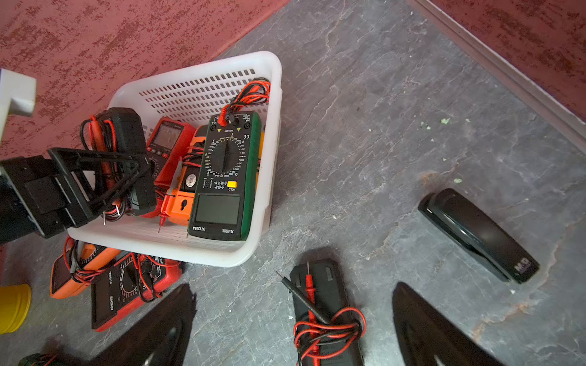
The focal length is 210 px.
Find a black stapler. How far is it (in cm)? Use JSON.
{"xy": [479, 234], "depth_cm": 20.3}
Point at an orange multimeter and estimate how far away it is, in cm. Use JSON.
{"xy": [172, 202], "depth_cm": 32.9}
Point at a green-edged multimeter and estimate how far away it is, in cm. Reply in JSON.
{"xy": [225, 177], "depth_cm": 27.7}
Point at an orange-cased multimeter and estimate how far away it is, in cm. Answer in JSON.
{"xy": [63, 286], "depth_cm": 37.7}
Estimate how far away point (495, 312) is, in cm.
21.4
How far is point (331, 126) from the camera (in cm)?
33.6
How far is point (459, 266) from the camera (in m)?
0.234
